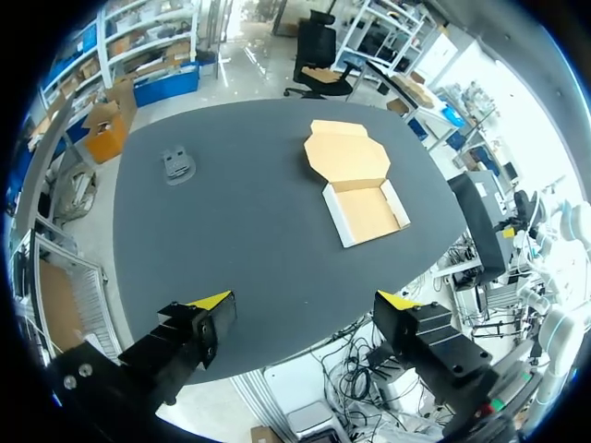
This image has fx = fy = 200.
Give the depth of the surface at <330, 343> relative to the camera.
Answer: 94.0 centimetres
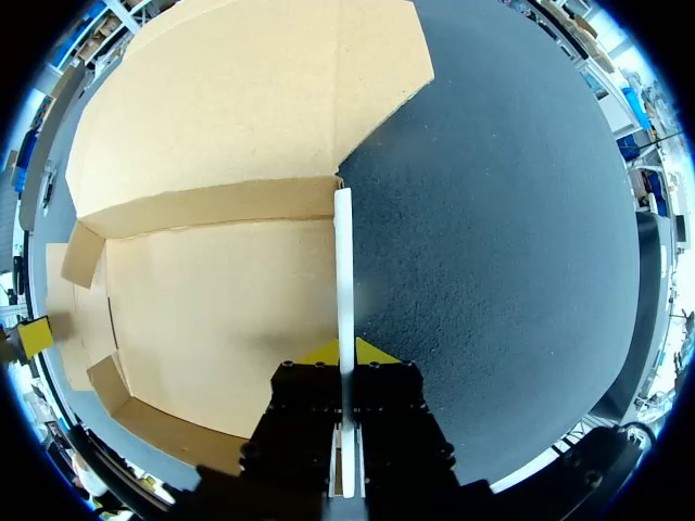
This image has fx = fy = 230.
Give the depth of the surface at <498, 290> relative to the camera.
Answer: 11.0 centimetres
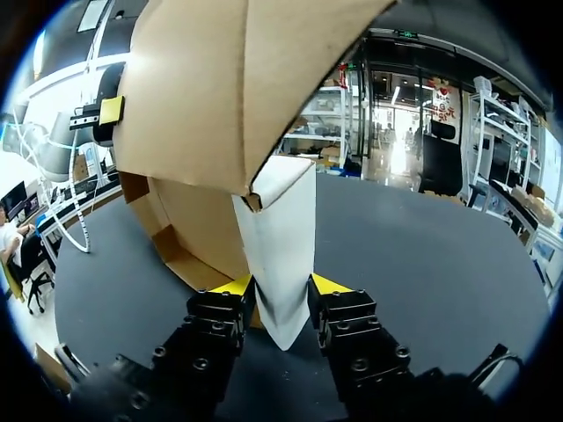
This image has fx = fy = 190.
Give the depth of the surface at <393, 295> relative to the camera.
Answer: 15.2 centimetres
